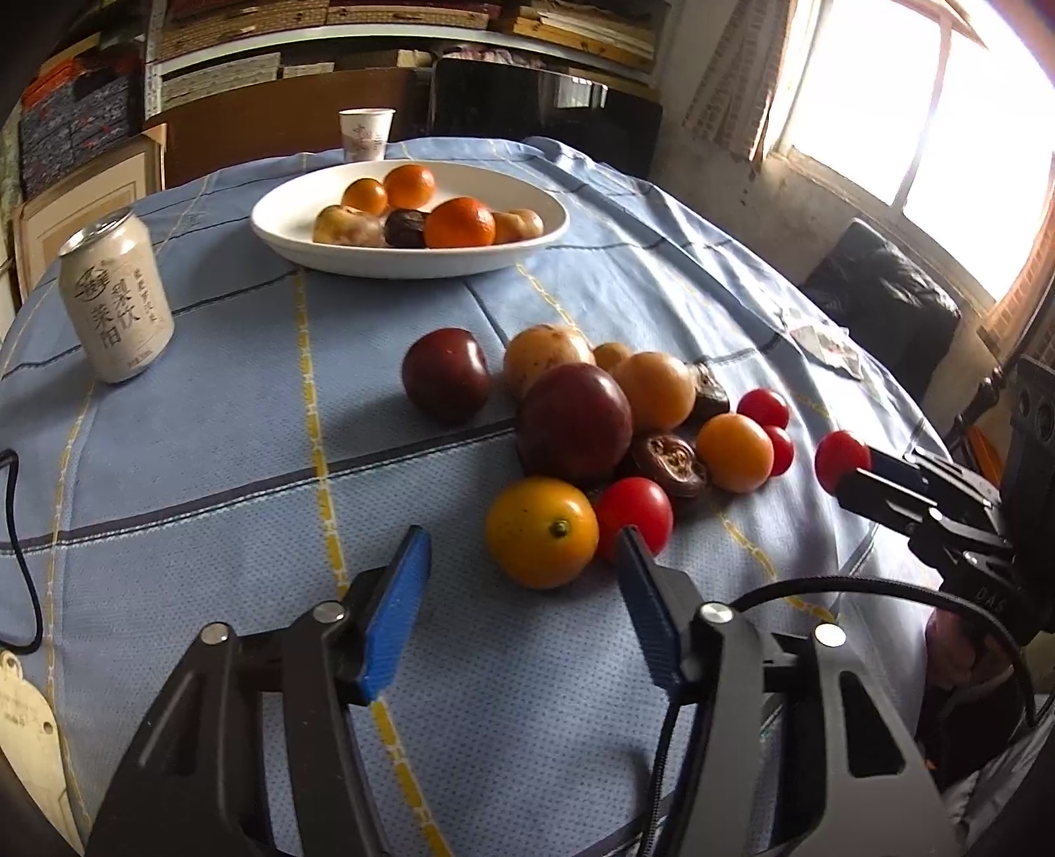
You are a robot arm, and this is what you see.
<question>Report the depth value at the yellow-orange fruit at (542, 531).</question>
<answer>11.5 centimeters</answer>
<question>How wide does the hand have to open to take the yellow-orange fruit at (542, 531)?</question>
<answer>3.5 centimeters</answer>
